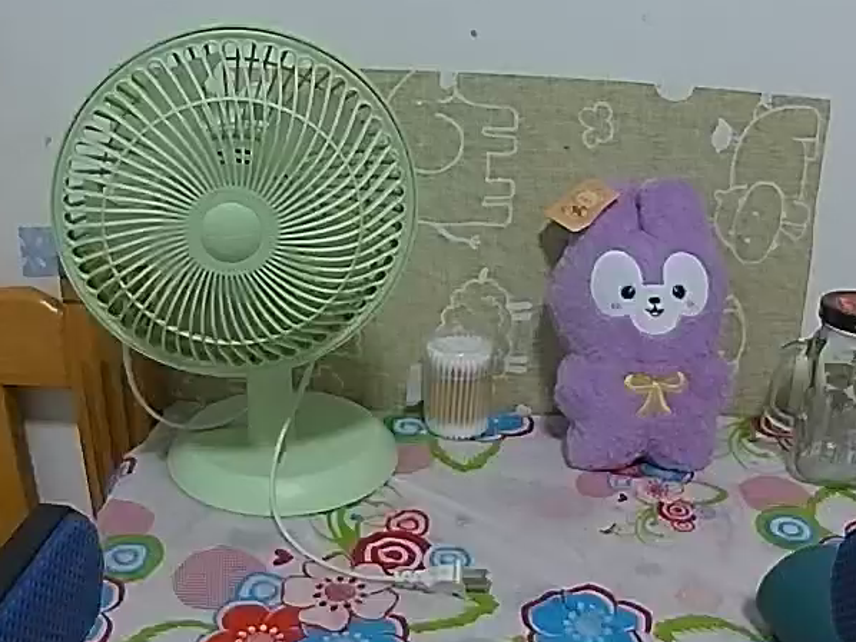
Give your best guess for how wide the purple plush toy is. No need to be exact. Answer: Approx. 0.13 meters.
Can u tell how long the purple plush toy is
No need to be exact. Answer: Approx. 0.22 meters.
Does the purple plush toy or the green desk fan sit farther from the camera? Answer: The purple plush toy.
So how far is the purple plush toy at (x=639, y=278) from the green desk fan at (x=234, y=188)? No need to be exact. Answer: Approx. 0.32 meters.
